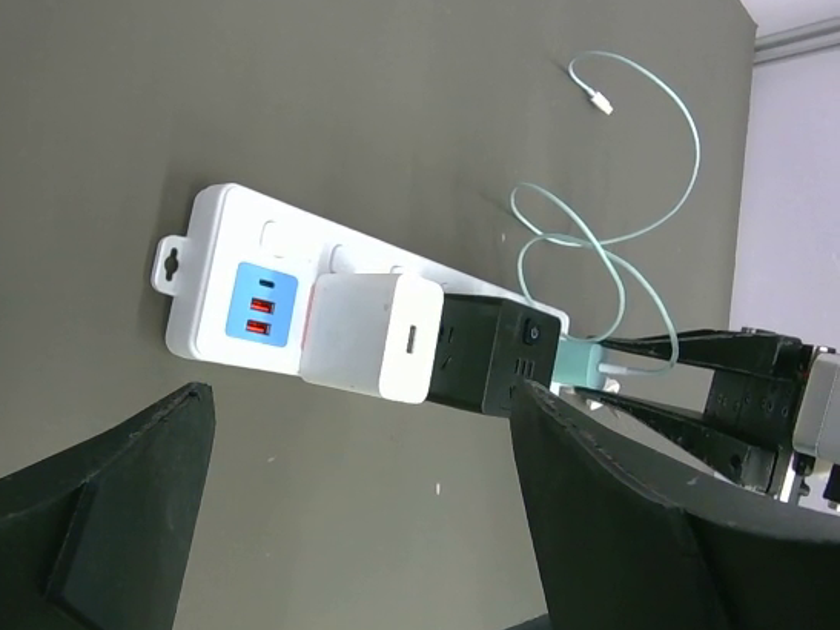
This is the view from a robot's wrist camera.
If the picture were rotated 270 degrees clockwise, would the power strip appear below or above the plug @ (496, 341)?
Below
Which direction should the plug be nudged, left or right, to bring it sideways toward the power strip in the picture?
Left
